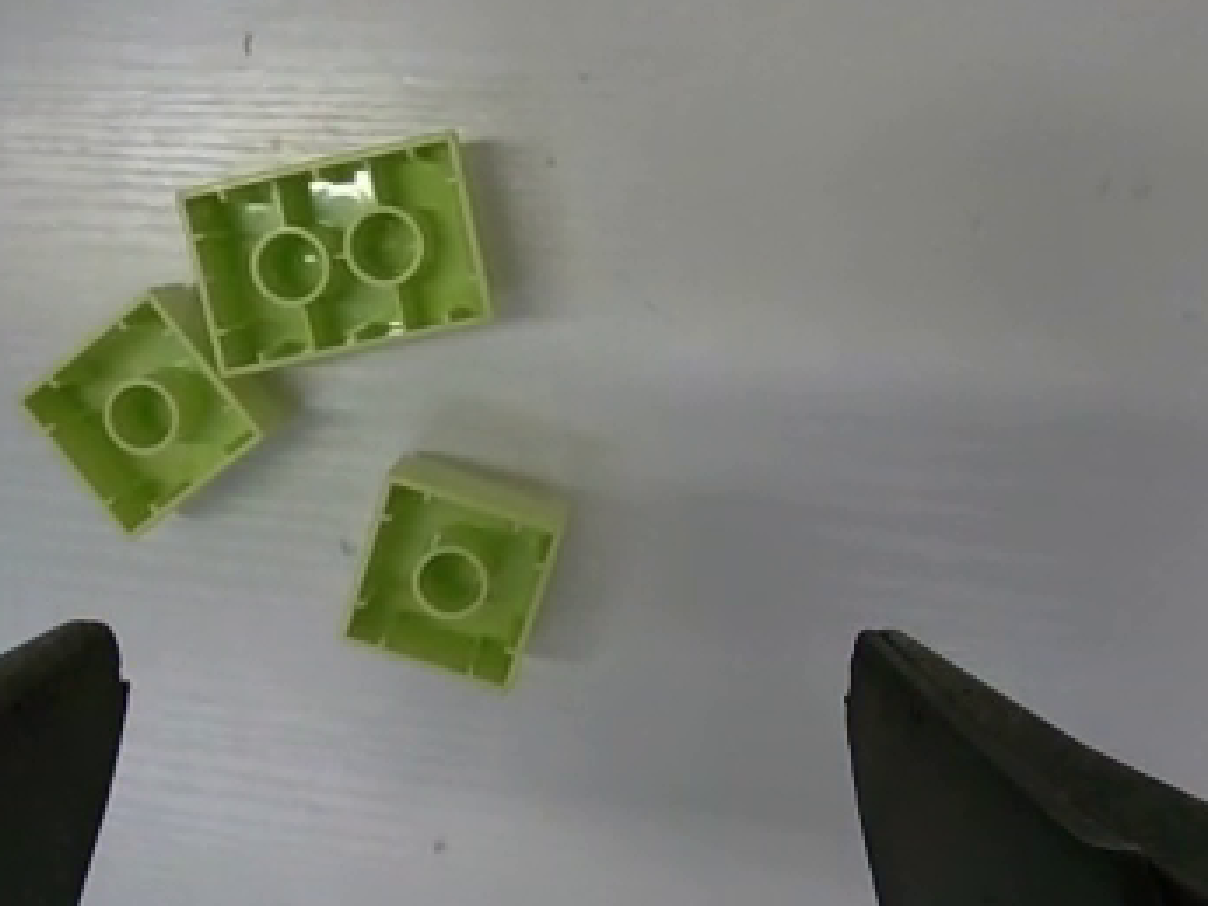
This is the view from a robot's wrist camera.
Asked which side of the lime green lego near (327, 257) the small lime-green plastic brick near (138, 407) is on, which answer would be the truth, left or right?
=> left
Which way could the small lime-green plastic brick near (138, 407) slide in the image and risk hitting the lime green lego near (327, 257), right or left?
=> right
